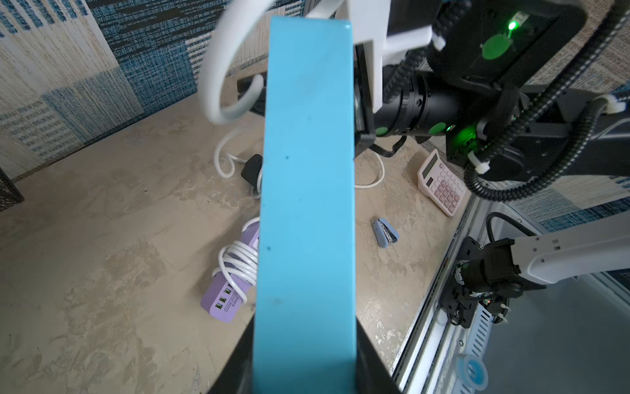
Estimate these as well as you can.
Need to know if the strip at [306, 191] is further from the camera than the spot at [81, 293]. no
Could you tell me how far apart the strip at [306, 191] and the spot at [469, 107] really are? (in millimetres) approx. 217 millimetres
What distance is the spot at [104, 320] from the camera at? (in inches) approx. 13.3 inches
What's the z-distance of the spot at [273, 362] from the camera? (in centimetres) approx. 6.2 centimetres
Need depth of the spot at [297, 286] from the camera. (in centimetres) approx. 6.6 centimetres
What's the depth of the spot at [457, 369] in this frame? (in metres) approx. 0.414 metres
